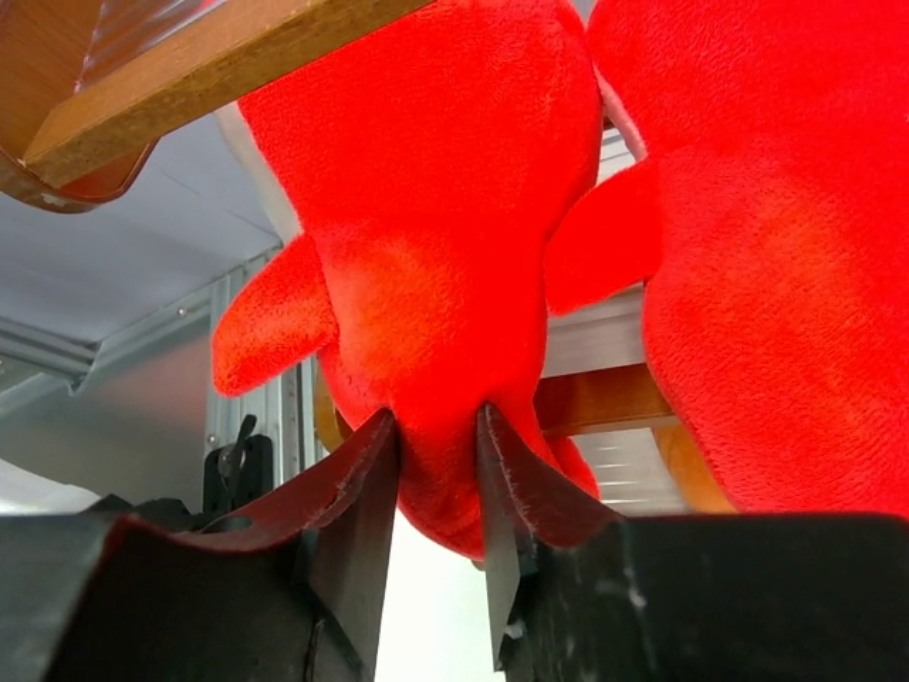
How far must the arm move sideways so the gripper is aligned with the plush toy at (759, 212) in centimetres? Return JSON. Use signs: + is left.
Answer:
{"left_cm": -7.2}
How far must I push the gripper forward so the fingertips line up with the plush toy at (759, 212) in centimetres? Return JSON.
Answer:
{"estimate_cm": 2.0}
